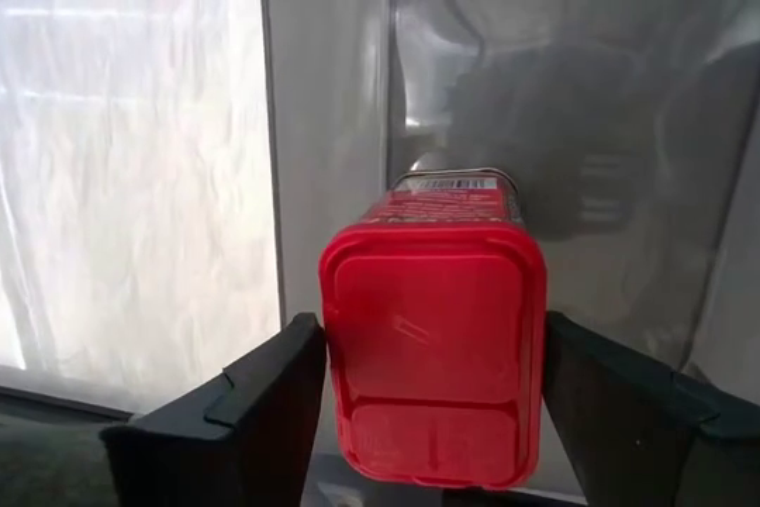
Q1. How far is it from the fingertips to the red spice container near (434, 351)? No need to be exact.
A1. approximately 14 millimeters

